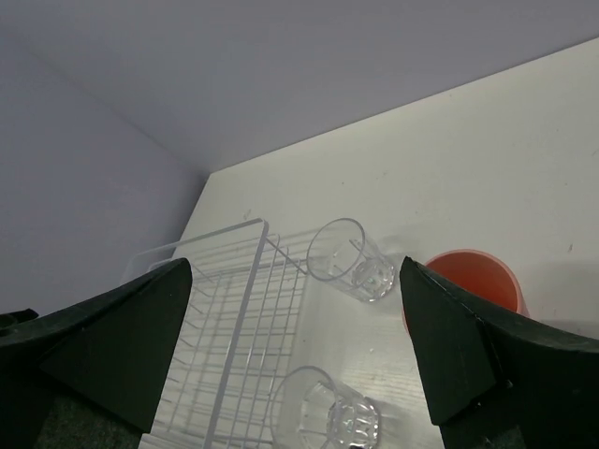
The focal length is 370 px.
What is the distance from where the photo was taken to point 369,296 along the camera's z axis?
47.1cm

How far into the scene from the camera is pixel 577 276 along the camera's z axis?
342 mm

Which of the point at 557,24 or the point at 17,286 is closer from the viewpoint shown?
the point at 557,24

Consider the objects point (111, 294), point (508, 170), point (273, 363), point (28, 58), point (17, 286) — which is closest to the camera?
point (111, 294)

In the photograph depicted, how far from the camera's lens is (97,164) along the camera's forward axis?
2.766 feet

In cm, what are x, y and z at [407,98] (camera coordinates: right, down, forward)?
(17.1, -21.0, 62.0)

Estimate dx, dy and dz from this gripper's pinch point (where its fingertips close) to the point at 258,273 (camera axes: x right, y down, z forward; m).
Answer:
(-0.080, 0.072, 0.505)

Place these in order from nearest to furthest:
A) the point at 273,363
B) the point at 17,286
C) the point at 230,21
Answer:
the point at 273,363 → the point at 230,21 → the point at 17,286

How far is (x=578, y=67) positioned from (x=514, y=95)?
0.242ft

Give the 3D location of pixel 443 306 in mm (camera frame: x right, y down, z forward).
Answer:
(38, 23, 101)

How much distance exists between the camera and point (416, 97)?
613mm

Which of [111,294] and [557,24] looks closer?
[111,294]

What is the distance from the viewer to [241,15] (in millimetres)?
567

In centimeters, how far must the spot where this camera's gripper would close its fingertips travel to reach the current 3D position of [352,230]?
32.3

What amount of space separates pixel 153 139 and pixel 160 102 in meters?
0.168

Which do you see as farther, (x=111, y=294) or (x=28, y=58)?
(x=28, y=58)

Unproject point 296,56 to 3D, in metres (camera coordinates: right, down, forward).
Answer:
(-0.018, -0.276, 0.607)

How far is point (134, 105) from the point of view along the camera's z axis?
83.5cm

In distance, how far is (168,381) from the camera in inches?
26.00

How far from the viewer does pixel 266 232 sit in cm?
50.4

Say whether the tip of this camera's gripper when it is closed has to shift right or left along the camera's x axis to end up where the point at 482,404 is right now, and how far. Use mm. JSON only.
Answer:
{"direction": "right", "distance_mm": 43}

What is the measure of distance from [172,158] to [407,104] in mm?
644

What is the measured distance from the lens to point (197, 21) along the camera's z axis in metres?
0.596

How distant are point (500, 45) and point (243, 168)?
59.2 centimetres

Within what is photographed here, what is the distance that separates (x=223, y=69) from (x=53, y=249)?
0.509 m

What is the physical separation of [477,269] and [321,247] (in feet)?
0.708

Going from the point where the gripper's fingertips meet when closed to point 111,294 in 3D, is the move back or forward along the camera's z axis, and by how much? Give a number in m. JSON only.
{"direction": "back", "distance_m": 0.046}
